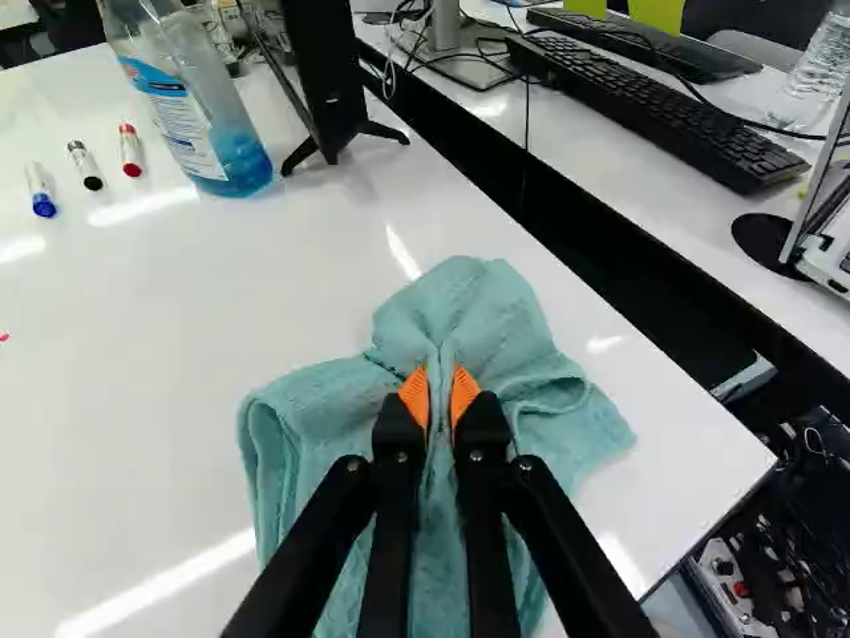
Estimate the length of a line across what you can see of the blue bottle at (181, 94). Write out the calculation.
True size: about 7.4 cm
Endpoints: (153, 111), (226, 69)
Size in the image = sqrt((226 - 153)^2 + (111 - 69)^2) = 84 px
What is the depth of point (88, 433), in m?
0.195
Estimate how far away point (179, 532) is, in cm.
16.6
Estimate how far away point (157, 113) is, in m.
0.271
